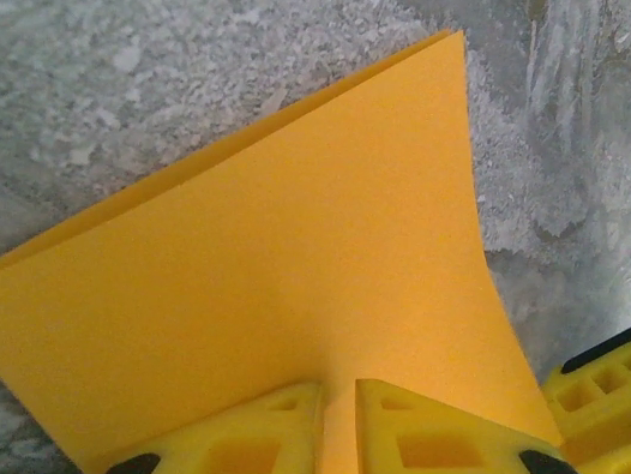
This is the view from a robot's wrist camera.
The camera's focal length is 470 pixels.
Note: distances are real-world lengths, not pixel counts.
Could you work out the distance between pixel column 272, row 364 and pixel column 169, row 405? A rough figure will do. 2 cm
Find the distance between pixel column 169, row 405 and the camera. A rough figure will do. 7 cm
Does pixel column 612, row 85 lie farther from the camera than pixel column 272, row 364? Yes
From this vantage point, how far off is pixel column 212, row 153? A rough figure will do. 7 cm
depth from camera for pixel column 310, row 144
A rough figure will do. 8 cm
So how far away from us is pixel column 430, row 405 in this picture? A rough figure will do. 8 cm
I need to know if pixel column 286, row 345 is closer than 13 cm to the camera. Yes
